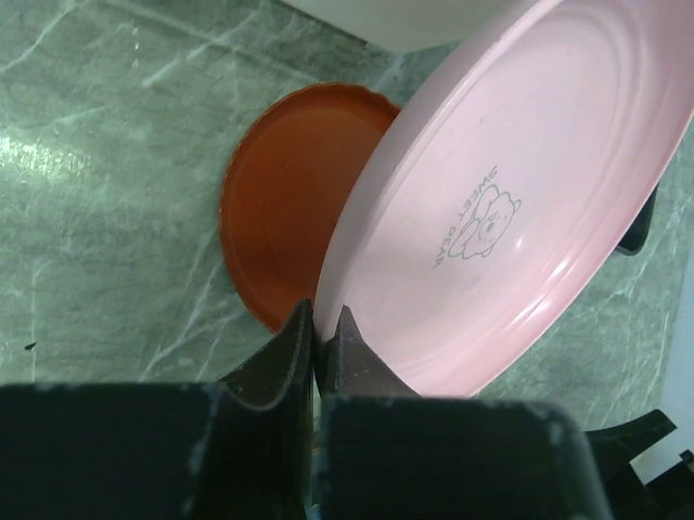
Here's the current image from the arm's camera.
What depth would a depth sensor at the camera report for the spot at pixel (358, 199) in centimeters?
10.3
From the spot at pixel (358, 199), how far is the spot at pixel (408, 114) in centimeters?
2.3
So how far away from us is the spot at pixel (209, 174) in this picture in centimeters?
24.6
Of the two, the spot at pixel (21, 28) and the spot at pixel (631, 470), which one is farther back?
spot at pixel (631, 470)
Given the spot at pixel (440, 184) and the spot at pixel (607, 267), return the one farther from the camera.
spot at pixel (607, 267)
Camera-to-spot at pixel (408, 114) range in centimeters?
9.9
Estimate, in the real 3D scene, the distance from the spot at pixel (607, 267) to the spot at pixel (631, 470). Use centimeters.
25.1
